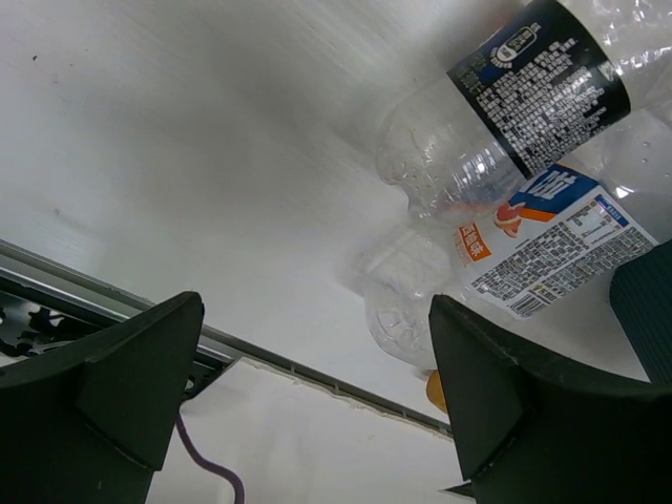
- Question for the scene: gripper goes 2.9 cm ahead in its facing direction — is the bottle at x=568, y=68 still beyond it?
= yes
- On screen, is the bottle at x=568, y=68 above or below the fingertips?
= above
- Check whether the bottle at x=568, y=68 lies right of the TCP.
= yes
